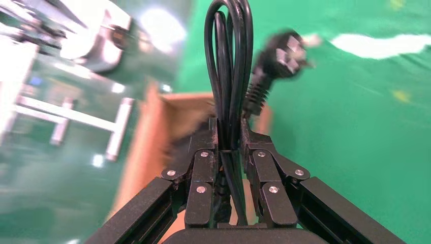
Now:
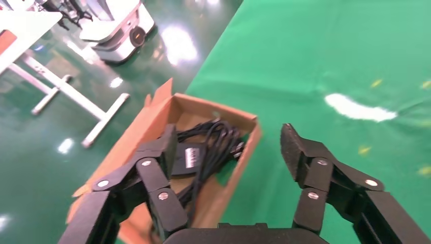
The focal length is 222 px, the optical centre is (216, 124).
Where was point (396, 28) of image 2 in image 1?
out of view
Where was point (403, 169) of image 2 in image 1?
out of view
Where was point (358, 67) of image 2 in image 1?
out of view
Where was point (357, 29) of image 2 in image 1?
out of view
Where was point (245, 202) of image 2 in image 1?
hidden
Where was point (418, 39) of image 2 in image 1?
out of view
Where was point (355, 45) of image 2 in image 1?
out of view
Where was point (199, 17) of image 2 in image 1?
out of view
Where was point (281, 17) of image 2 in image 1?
out of view
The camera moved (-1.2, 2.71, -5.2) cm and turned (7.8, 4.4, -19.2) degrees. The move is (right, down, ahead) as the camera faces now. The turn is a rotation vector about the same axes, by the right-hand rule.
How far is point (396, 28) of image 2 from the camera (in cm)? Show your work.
Match in image 1: out of view, so can't triangulate
Depth: about 40.9 cm
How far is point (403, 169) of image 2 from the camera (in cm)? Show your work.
Match in image 1: out of view, so can't triangulate
Depth: about 29.1 cm
